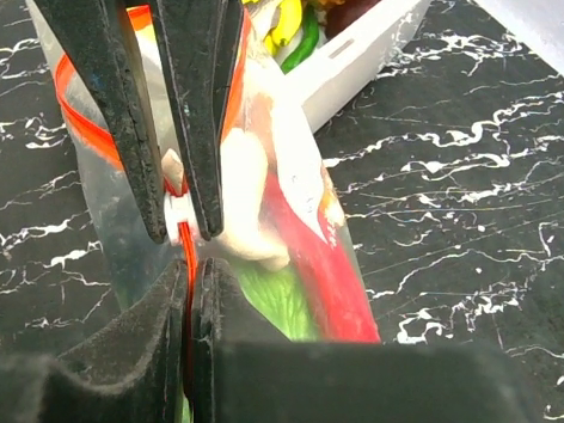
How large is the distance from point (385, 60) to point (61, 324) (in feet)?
1.443

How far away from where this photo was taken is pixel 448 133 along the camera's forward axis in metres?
0.577

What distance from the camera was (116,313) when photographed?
38.9 centimetres

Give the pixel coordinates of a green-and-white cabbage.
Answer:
(277, 298)

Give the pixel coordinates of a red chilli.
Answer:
(341, 286)

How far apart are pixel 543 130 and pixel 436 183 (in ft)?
0.546

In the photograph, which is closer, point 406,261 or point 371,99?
point 406,261

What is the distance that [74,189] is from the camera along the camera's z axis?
0.455 meters

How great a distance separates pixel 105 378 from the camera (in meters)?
0.066

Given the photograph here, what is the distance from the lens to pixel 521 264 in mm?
482

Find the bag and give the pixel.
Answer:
(277, 173)

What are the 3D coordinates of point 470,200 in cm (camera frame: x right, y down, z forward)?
(17.9, -1.1, 52.0)

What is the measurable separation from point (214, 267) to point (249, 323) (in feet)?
0.142

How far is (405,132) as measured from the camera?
0.568 meters

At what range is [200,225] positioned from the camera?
0.141 meters

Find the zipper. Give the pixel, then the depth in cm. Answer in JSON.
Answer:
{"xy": [185, 240], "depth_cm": 14.2}

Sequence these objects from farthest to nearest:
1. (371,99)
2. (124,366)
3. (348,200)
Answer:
1. (371,99)
2. (348,200)
3. (124,366)

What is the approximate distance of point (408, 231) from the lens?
0.485 meters

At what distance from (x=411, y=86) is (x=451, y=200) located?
0.553 ft

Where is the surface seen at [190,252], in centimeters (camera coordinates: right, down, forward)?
(-2.6, 1.1, 14.3)
